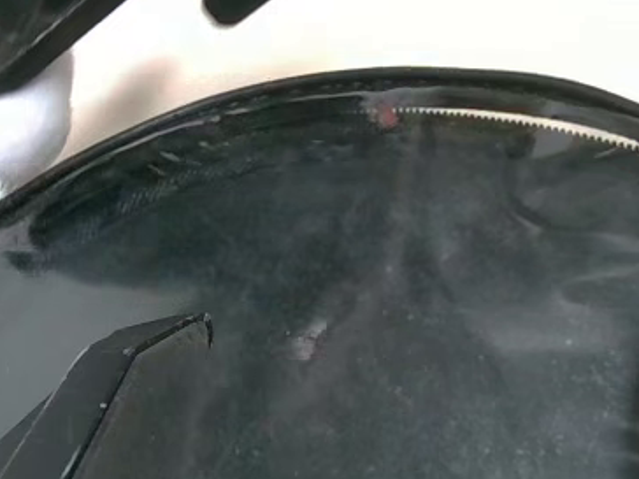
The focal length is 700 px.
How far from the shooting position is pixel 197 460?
99mm

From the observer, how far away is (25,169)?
0.142 m

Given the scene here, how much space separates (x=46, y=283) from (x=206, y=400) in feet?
0.139

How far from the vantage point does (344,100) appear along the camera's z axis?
0.143 metres

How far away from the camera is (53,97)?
14.7 centimetres

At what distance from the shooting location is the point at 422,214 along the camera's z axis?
0.413 ft

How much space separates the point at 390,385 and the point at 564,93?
0.222ft

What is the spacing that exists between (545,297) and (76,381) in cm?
7.3

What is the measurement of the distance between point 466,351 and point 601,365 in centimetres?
2.1

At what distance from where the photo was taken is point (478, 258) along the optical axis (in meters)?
0.118

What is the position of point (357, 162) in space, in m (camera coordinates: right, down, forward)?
(0.008, -0.015, 0.136)

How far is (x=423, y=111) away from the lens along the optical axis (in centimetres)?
13.8

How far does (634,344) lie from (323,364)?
48 mm

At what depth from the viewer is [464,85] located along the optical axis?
0.138 metres

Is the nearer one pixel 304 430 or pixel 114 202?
pixel 304 430

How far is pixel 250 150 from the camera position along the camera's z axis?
0.467 feet

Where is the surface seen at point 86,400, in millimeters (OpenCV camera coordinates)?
(-23, 16, 71)

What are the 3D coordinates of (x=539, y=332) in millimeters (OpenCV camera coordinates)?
(35, 15, 107)

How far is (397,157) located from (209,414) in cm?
6.1

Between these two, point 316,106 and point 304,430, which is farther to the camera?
point 316,106
